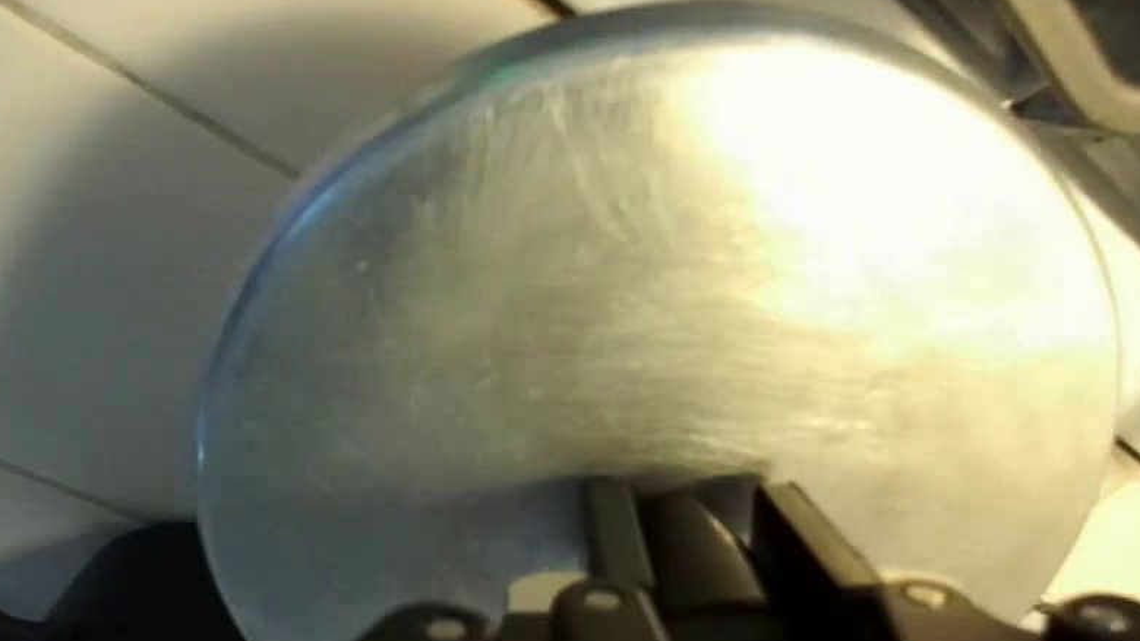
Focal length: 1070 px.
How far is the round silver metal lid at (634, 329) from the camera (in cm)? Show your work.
Actual span ~ 13.2 cm
Opposite edges: (210, 368), (1107, 287)
Apparent span = sqrt((1107 - 210)**2 + (368 - 287)**2) = 901 px
Depth = focal length * actual span / apparent span = 1070 * 13.2 / 901 = 15.7 cm
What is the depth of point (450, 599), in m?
0.18
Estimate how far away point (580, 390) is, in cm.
15.8
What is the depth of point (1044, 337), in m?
0.16
